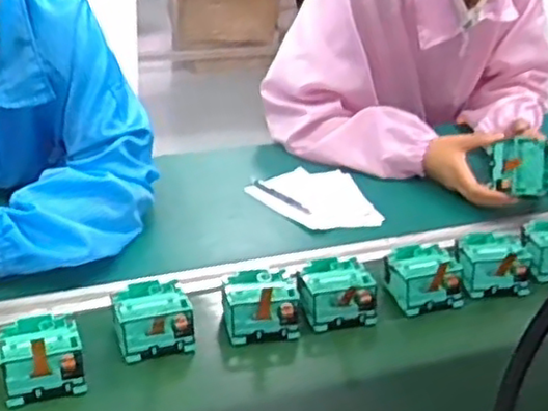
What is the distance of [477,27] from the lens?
1099 millimetres

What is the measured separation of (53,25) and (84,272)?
0.929ft

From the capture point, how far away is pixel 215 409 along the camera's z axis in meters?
0.629

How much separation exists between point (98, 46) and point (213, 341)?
38.2 centimetres

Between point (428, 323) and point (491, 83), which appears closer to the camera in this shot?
point (428, 323)

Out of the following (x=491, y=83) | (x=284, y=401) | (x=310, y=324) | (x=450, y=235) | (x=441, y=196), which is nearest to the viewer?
(x=284, y=401)

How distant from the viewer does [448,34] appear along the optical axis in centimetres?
107.8

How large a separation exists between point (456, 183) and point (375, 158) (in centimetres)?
11.9

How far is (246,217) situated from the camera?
91.3 cm

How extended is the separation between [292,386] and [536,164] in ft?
1.491

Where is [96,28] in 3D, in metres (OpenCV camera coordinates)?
(-0.210, -0.205, 0.837)

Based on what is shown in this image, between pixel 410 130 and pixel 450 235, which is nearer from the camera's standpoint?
pixel 450 235

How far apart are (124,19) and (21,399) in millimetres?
1088

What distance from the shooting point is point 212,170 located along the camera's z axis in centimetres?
100.4

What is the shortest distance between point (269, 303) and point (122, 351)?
6.02 inches

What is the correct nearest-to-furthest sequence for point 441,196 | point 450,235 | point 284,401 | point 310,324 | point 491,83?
1. point 284,401
2. point 310,324
3. point 450,235
4. point 441,196
5. point 491,83

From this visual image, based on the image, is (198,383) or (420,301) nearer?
(198,383)

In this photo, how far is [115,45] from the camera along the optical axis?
1528 mm

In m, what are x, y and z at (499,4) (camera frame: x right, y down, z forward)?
(0.327, -0.288, 1.106)

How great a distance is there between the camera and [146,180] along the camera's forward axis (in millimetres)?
837

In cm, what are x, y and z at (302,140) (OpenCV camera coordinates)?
(3.9, -9.1, 104.1)

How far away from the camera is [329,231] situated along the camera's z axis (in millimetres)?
867

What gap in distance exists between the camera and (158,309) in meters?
0.673
